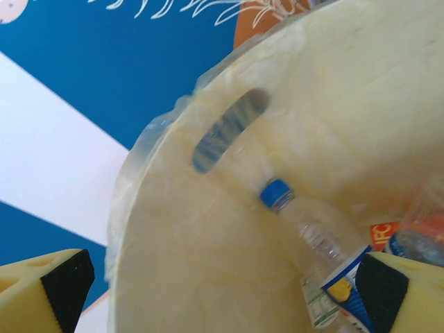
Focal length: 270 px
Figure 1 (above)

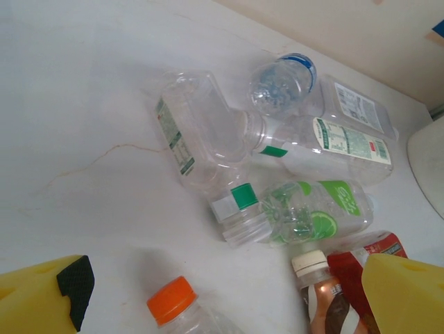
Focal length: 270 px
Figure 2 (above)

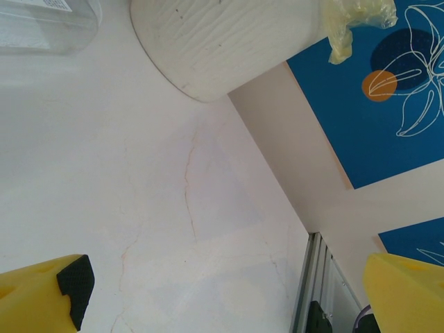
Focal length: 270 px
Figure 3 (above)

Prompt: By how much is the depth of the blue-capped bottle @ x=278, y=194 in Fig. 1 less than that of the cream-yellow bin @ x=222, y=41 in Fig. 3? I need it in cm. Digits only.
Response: 13.5

